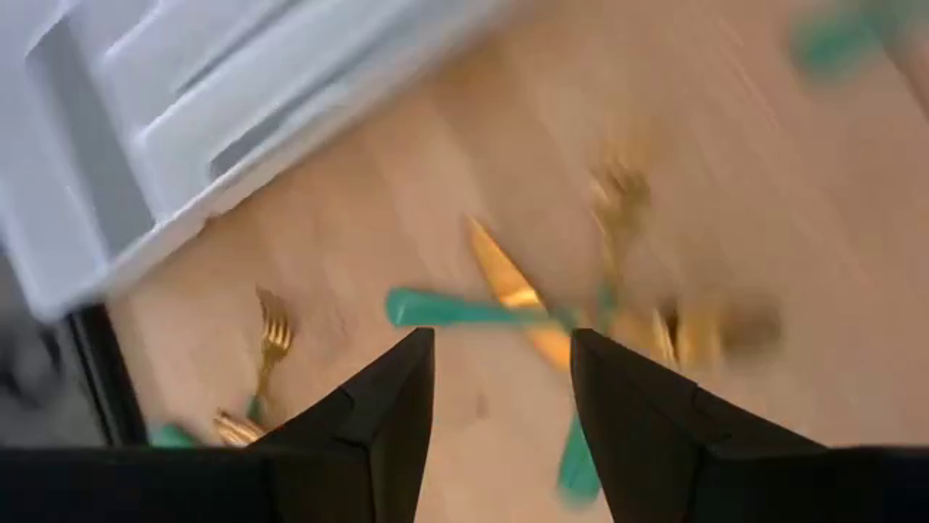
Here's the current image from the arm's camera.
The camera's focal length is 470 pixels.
is it lined up with the green handle near column 442, row 308 within 3 centimetres or not
Reply YES or NO. -> NO.
Follow the gripper's pointing line: does it get within 2.2 centimetres of the knife near column 507, row 284? Reply YES or NO. -> NO.
Tell me whether the jaws would still fall short of the green handle near column 442, row 308 once pushed 7.1 centimetres along their axis. Reply YES or NO. -> YES.
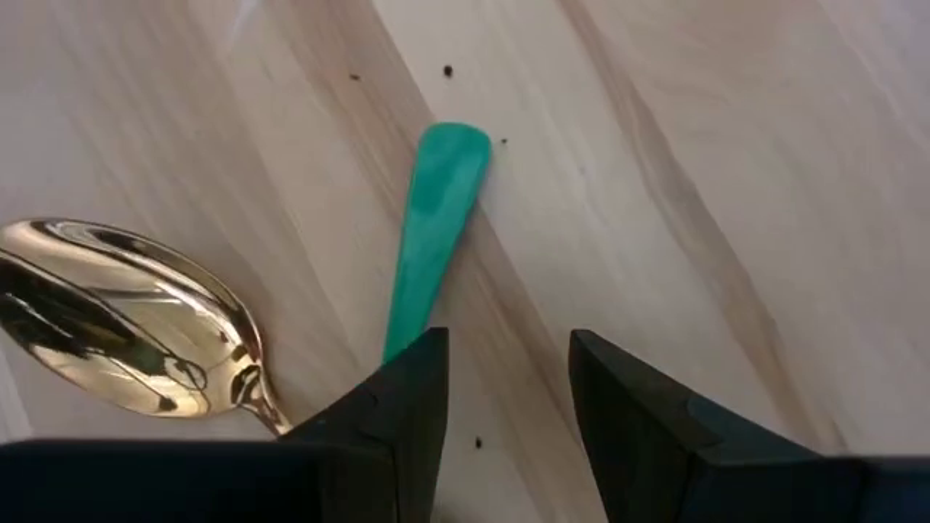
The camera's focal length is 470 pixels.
is it lined up with the green handle near column 435, row 204 within 5 centimetres or not
Reply YES or NO. -> YES.
Tell me whether the jaws would still fall short of the green handle near column 435, row 204 once pushed 3.4 centimetres along their axis. Reply YES or NO. -> NO.
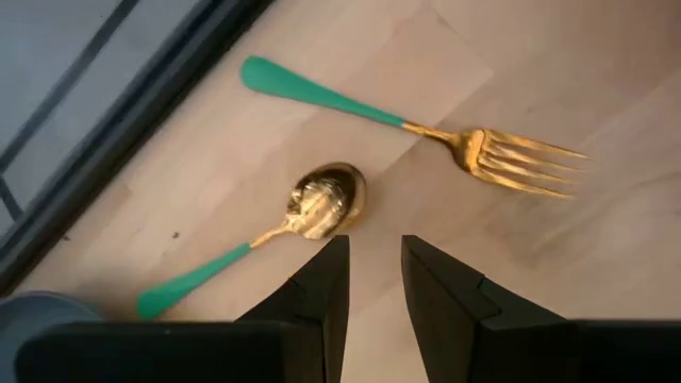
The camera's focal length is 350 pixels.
is it lined up with the spoon near column 318, row 202 within 5 centimetres or not
Reply YES or NO. -> YES.
Tell me whether the jaws would still fall short of the spoon near column 318, row 202 once pushed 9 centimetres along their axis. Reply YES or NO. -> NO.
